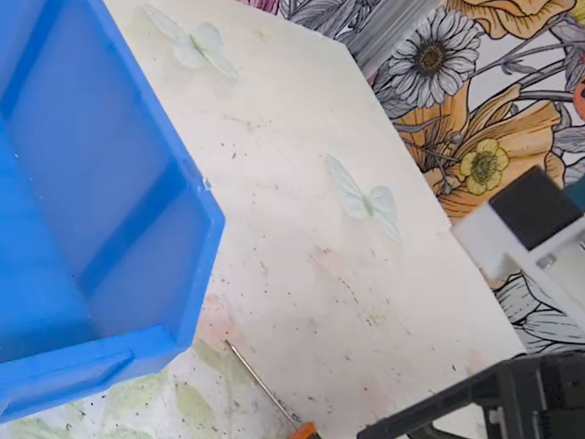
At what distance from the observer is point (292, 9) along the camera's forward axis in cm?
86.8

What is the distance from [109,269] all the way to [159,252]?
0.043 m

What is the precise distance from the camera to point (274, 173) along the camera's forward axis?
1.976 feet

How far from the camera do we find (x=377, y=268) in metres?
0.631

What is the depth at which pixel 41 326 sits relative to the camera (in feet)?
1.021

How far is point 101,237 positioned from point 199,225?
0.076 meters

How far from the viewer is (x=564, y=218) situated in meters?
0.322

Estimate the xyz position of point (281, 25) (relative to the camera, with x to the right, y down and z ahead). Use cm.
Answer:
(-2.5, -22.6, 82.1)

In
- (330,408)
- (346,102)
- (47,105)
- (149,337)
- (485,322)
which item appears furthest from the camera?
(346,102)

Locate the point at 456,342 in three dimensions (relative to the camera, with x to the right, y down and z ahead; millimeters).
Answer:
(153, 117, 648)

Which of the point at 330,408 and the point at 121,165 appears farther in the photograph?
the point at 330,408

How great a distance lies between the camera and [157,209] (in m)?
0.307

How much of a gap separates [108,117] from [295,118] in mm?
388

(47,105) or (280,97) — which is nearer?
(47,105)

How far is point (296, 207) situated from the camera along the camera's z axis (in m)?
0.590

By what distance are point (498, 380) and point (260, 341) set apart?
19.2 cm

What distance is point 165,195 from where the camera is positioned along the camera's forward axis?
304mm

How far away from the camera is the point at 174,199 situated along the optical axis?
0.300 meters

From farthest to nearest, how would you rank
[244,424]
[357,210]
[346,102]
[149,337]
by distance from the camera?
[346,102], [357,210], [244,424], [149,337]

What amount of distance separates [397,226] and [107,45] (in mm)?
453

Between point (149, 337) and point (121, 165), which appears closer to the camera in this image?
point (149, 337)

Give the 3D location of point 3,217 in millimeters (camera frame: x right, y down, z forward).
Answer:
(-176, -4, 337)

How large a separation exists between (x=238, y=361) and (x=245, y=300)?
0.056 metres
